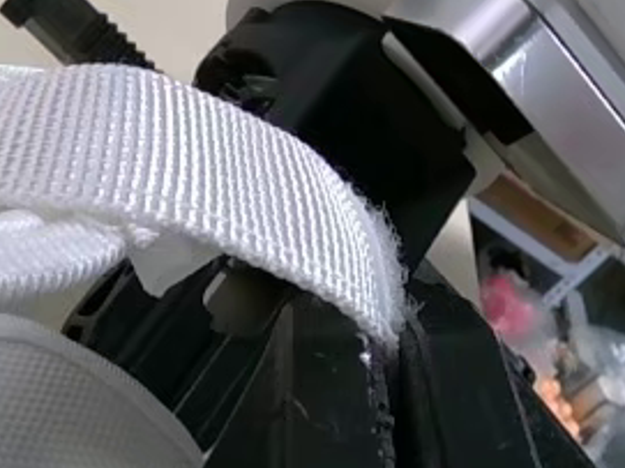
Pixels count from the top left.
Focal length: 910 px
> Checking: how far is the spot at column 326, row 65 from the white woven strap at pixel column 125, row 157, in centimeters?
approximately 6.8 centimeters
> What distance is the white woven strap at pixel column 125, row 157 from the camera at, in centimeters?
approximately 7.8 centimeters
> i need the depth for the spot at column 326, row 65
Report lengths in centimeters.
approximately 14.0 centimeters
> Need depth of the spot at column 330, row 197 from the camera. Report lengths in centimeters.
approximately 9.4 centimeters
> What depth does the camera see the spot at column 443, row 413 at, in centimeters?
approximately 6.9 centimeters
> Can you tell how far the spot at column 480, row 31 is from the camera, in centimeters?
approximately 10.3 centimeters
> Estimate the distance between the camera and the spot at column 164, row 466. Report lengths in centimeters.
approximately 10.9 centimeters
> does the spot at column 294, row 1 exceed 20 centimeters in distance from the camera
Yes or no?
no
